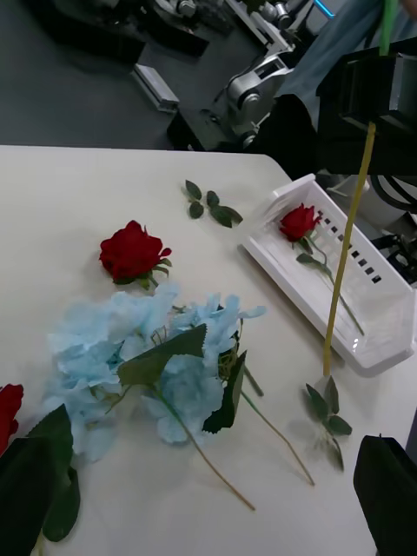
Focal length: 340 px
1. What is the depth value of the spot at x=221, y=282 (mm)? Just the number.
571
2. How much farther than the spot at x=74, y=344 is the spot at x=201, y=205 from the camera (mm)? Just the number.
356
3. Has the spot at x=253, y=547 got more than 200mm of space between it and the camera?
Yes
4. Which sits further from the lens, the spot at x=340, y=212 or the spot at x=380, y=408?
spot at x=340, y=212
5. Let me check the distance from the spot at x=340, y=212 to the spot at x=221, y=282. Answer in mm. Just the number.
375
6. Quick one: depth of the spot at x=53, y=8 (mm)? Just the number.
2071
